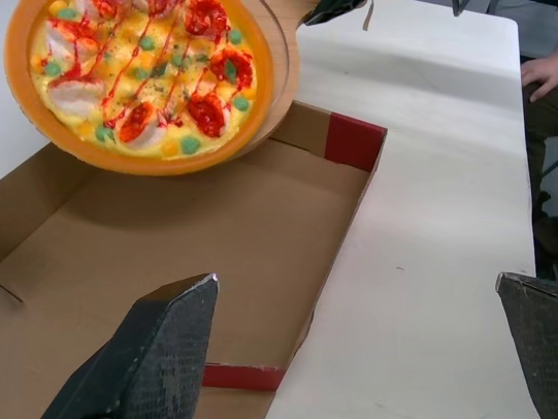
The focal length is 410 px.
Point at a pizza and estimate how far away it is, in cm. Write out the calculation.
Pixel: (149, 77)
Opposite edges: (32, 79), (256, 79)
Span in the image = 256 − 32 = 224 px
Real span ≈ 13.9 cm
Distance = focal length × real span ÷ span in the image = 410 × 13.9 ÷ 224 = 25.4 cm
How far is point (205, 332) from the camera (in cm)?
9.3
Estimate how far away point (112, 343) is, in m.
0.066
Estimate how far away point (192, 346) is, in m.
0.083
